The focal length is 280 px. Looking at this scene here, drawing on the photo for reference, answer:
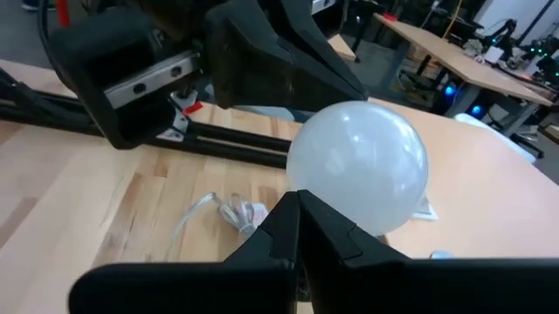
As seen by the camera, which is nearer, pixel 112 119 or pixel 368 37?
pixel 112 119

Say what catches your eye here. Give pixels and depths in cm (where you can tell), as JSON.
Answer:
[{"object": "bulb", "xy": [358, 166], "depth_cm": 12.2}, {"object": "clear plastic bag", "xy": [232, 212]}]

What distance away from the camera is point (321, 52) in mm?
141

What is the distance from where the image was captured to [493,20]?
3.739 meters

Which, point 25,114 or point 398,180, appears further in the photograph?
point 25,114

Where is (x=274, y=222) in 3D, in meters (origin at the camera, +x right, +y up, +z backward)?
(-0.001, -0.018, -0.077)

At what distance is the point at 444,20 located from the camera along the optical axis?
340.5 centimetres

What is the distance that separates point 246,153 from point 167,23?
373mm

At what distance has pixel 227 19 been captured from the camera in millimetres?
131

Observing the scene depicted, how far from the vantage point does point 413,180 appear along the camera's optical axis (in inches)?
4.93

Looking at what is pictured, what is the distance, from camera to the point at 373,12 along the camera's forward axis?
3.694m

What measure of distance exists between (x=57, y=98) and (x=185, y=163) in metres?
0.248

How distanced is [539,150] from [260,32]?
419.5 centimetres

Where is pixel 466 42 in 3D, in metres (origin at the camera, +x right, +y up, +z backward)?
(1.959, 1.172, -2.902)

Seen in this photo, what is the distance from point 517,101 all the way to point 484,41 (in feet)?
2.544

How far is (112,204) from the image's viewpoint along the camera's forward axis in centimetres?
38.2

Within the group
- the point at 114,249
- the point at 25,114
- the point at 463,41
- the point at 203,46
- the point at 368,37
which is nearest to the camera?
the point at 203,46

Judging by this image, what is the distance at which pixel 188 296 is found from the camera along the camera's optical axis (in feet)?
0.112
